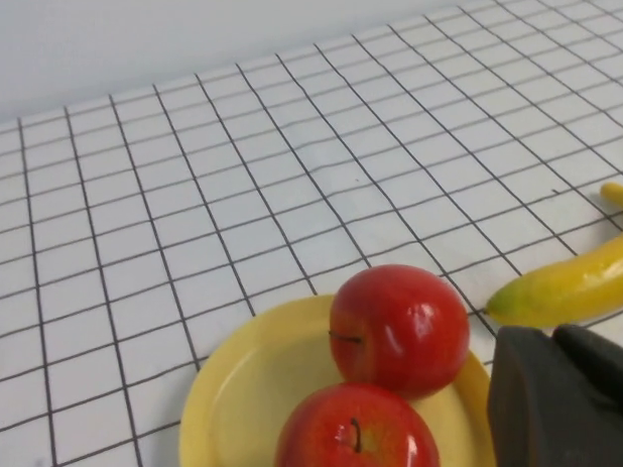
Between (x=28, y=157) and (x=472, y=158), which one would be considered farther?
(x=28, y=157)

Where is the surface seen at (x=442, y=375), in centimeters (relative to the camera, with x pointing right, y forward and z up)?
(6.9, 32.2, -7.5)

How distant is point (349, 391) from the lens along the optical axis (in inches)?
11.53

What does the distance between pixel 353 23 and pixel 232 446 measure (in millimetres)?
529

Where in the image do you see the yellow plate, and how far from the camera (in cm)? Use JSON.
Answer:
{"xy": [243, 398], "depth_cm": 37.6}

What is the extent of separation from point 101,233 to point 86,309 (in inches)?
3.16

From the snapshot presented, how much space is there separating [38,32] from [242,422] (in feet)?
1.481

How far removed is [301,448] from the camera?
0.275 m

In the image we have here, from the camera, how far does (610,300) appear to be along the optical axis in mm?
383

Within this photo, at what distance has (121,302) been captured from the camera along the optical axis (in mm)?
448

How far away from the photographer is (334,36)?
2.330ft

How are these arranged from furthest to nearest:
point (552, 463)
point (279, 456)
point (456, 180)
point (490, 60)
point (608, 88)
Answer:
point (490, 60)
point (608, 88)
point (456, 180)
point (279, 456)
point (552, 463)

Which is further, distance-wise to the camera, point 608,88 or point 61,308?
point 608,88

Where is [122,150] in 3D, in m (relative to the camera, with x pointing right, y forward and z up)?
(-0.181, 0.586, 0.079)

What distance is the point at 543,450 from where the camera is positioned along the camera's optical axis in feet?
0.235

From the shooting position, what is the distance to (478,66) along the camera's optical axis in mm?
614

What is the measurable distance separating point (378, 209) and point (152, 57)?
33.1cm

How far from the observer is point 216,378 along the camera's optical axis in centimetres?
37.9

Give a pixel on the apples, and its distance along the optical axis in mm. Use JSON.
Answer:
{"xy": [358, 442], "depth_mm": 276}
